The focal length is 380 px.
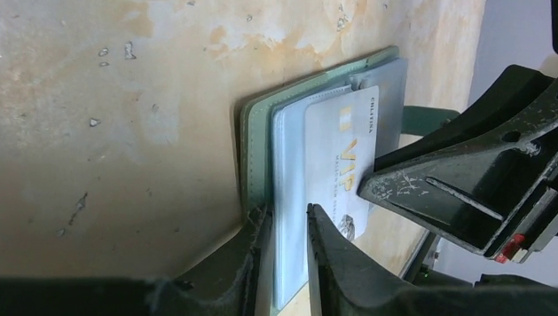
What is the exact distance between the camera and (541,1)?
0.528 metres

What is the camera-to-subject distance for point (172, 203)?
115 millimetres

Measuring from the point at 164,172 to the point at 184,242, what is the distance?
2.6 cm

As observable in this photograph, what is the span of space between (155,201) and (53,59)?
0.149ft

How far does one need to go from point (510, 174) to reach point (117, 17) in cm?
20.3

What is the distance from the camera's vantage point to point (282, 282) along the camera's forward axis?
0.543 feet

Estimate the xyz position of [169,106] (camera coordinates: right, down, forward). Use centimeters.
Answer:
(-3.0, -1.4, 10.7)

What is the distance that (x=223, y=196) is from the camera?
0.134 metres

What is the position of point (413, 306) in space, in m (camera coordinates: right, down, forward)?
(0.011, 0.013, 0.032)

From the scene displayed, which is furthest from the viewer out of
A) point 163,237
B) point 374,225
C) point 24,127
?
point 374,225

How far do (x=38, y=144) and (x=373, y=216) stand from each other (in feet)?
0.815

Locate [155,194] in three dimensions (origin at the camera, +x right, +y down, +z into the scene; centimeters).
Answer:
(-3.5, 1.0, 10.9)

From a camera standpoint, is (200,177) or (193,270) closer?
(193,270)

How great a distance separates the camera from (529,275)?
0.683m

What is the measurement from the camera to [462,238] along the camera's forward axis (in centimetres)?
20.8

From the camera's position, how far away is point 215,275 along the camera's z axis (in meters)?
0.079

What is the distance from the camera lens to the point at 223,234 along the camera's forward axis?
13.9 centimetres

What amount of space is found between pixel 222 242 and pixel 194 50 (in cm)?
6.8

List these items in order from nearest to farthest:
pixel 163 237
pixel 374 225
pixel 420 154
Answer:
pixel 163 237 < pixel 420 154 < pixel 374 225

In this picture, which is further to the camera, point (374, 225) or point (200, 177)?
point (374, 225)

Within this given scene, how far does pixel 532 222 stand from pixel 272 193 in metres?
0.147

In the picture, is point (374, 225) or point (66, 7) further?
point (374, 225)

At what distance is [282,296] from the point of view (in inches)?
6.66
